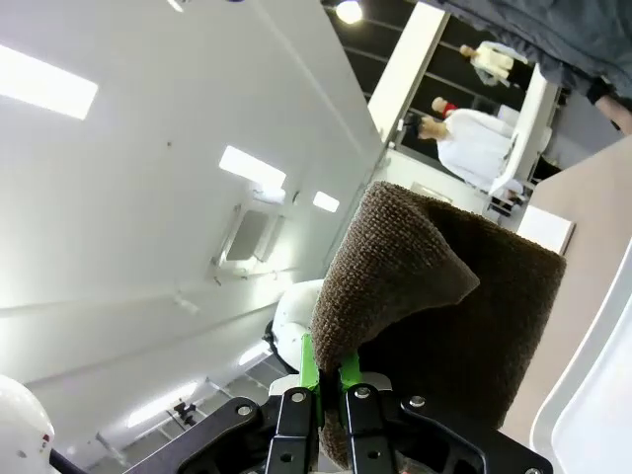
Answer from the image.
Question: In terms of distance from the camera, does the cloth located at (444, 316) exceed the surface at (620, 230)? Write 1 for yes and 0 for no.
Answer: 0

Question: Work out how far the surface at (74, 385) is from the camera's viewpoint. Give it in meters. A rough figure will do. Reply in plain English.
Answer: The surface at (74, 385) sits 1.89 meters from the camera.

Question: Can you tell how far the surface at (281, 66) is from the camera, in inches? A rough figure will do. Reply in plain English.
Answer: From where the picture was taken, the surface at (281, 66) is about 99 inches away.

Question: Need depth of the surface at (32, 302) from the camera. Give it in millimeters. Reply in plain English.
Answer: The surface at (32, 302) is at a depth of 1416 millimeters.

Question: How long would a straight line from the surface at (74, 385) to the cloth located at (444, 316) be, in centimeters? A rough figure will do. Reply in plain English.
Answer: distance from the surface at (74, 385) to the cloth located at (444, 316) is roughly 257 centimeters

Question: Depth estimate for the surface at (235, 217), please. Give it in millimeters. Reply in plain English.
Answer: In camera coordinates, the surface at (235, 217) has a depth of 2928 millimeters.

